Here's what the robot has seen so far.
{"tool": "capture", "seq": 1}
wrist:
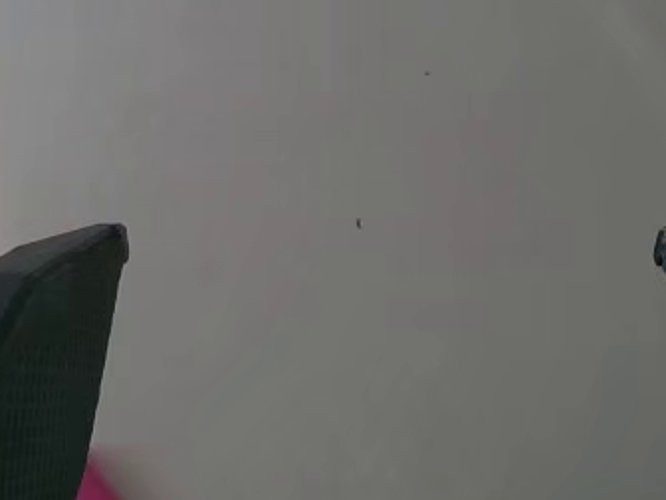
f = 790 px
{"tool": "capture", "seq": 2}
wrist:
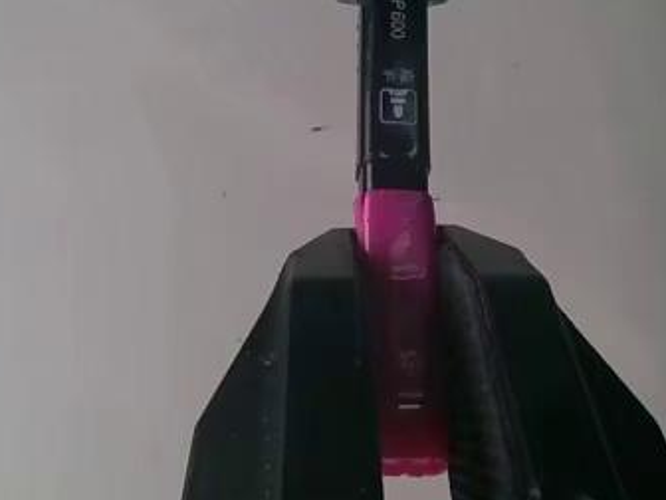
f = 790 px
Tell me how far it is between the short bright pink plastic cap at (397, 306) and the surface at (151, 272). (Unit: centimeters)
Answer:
8.9 centimetres.
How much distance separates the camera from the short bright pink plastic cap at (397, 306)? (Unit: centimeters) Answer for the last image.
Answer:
8.9 centimetres.
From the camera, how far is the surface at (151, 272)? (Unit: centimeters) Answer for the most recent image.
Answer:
16.6 centimetres.
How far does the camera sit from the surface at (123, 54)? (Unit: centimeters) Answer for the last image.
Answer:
19.0 centimetres.
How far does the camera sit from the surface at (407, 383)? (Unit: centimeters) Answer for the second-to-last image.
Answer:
16.0 centimetres.
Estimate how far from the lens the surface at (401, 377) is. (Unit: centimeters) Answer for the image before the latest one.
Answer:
16.0 centimetres.
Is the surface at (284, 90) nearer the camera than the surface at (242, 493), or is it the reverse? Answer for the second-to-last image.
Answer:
The surface at (242, 493).
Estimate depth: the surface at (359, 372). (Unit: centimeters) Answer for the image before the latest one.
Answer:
16.1 centimetres.
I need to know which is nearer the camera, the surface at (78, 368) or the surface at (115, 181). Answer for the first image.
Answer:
The surface at (78, 368).
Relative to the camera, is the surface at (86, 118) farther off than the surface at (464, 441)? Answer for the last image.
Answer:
Yes.
